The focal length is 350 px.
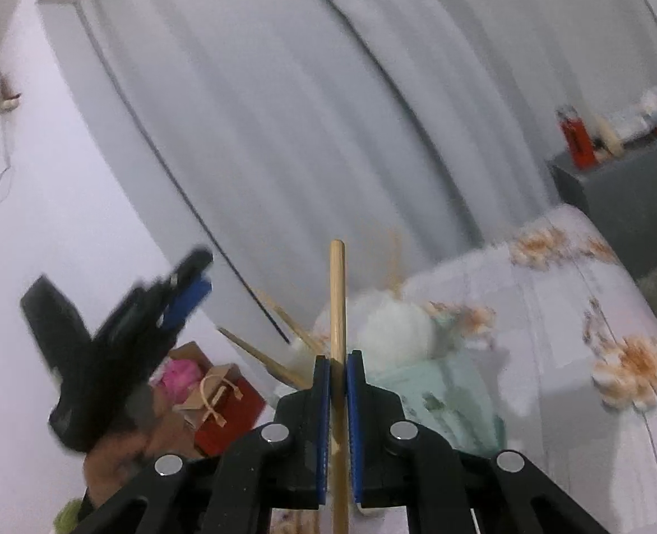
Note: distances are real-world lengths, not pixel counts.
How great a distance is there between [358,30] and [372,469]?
3.663 feet

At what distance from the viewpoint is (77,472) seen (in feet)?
3.384

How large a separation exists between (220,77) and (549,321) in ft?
4.315

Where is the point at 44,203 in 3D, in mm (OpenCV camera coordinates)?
(-1461, -345, 1306)

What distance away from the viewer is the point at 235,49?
1073mm

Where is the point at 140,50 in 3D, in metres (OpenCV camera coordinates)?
(-0.838, -0.973, 1.149)

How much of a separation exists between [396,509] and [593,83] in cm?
137.1

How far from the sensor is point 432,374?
0.750ft

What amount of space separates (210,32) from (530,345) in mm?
1416

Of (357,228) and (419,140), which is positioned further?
(357,228)

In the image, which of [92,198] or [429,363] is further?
[92,198]

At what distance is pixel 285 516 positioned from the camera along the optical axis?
0.326 metres

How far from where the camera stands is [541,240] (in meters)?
0.528

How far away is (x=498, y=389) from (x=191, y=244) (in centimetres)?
130.3

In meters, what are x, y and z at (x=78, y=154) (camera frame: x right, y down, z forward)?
(-1.075, -0.495, 1.139)

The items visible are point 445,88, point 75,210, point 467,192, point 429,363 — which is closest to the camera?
point 429,363

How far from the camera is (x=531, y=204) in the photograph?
99.1cm

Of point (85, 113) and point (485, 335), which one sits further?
point (85, 113)

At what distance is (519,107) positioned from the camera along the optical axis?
3.173 feet

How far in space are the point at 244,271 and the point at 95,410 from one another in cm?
136.3

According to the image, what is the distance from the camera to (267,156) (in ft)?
4.071

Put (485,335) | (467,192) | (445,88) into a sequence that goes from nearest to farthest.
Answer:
(485,335), (445,88), (467,192)

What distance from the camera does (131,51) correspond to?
3.795ft
